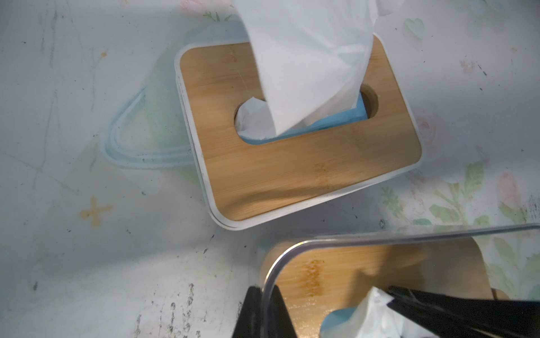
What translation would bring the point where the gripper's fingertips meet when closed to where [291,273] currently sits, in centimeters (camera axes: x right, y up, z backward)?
(1.9, -1.0, -3.8)

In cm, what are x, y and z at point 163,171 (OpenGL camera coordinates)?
(-9.4, 0.8, -17.6)

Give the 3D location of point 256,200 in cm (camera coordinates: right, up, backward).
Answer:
(-0.5, -1.1, -11.8)

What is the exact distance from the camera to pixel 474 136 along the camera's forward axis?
27.3cm

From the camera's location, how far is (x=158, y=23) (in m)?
0.200

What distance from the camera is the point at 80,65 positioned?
178 mm

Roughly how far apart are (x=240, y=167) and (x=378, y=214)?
0.180 meters

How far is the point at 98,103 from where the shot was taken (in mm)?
175

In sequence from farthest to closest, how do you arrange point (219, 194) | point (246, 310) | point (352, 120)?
point (352, 120) → point (219, 194) → point (246, 310)

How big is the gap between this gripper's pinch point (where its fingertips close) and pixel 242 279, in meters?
0.089

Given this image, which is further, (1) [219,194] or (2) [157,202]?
(2) [157,202]

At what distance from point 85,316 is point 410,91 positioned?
16.53 inches

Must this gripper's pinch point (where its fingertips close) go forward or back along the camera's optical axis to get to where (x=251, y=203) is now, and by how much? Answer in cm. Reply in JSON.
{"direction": "forward", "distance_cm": 2.2}

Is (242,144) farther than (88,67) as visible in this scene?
No

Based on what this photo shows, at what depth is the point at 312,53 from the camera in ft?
0.204

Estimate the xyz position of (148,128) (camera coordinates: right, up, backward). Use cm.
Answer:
(-11.0, 4.7, -18.0)

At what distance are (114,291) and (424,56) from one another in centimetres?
45.8

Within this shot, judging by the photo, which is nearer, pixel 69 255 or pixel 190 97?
pixel 190 97

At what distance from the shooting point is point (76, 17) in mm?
185

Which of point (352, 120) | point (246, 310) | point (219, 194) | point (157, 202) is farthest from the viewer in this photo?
point (157, 202)

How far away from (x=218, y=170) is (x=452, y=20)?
0.449m

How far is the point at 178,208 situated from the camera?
173 mm

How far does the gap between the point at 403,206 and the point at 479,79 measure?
0.839 feet

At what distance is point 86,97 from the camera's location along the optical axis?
6.85 inches

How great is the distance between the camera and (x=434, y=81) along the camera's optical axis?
27.4 cm

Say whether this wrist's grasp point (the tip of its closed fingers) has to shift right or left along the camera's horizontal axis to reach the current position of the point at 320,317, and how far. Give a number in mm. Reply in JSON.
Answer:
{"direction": "right", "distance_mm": 40}

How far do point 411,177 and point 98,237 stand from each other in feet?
1.097
